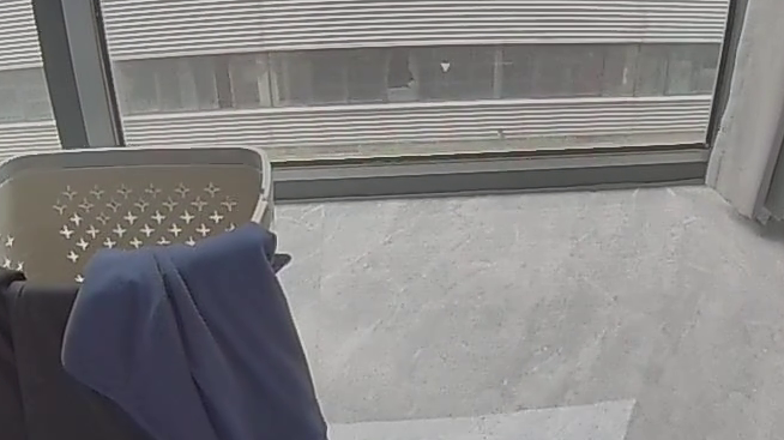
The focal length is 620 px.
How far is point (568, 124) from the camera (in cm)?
143.1
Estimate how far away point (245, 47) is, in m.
1.313
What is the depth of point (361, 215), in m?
1.313
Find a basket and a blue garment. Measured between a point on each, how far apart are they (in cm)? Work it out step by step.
Basket: at (40, 212), depth ≈ 79.1 cm
Blue garment: at (184, 333), depth ≈ 52.9 cm
Offset across the image ≈ 29.4 cm
Depth offset = 79.1 - 52.9 = 26.2 cm
Straight-line distance = sqrt(offset across the image^2 + depth offset^2) = sqrt(29.4^2 + 26.2^2) = 39.4 cm
